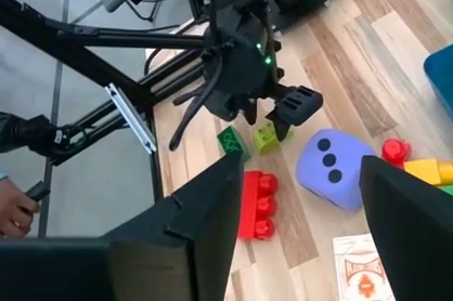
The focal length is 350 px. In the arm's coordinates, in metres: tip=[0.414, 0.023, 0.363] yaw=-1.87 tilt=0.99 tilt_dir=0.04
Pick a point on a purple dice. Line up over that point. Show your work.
Purple dice: pixel (335, 151)
Spot straight below the gripper: (427, 278)
Offset right in the image ≈ -0.068 m
Offset up in the image ≈ 0.137 m
Image right, in the arm's axes = (cos(yaw), sin(yaw)) = (cos(-1.87), sin(-1.87)) = (-0.295, -0.956)
Image up, in the arm's axes = (-sin(yaw), cos(yaw)) = (0.956, -0.295)
Move = offset right × image right + offset up × image up = -0.068 × (-0.295, -0.956) + 0.137 × (0.956, -0.295) = (0.151, 0.025) m
Target = tip + move = (0.414, 0.023) + (0.151, 0.025) = (0.565, 0.048) m
Length of the move = √(0.151² + 0.025²) = 0.153 m
Lined up before moving (within 0.02 m)? 0.153 ≥ 0.02, so no
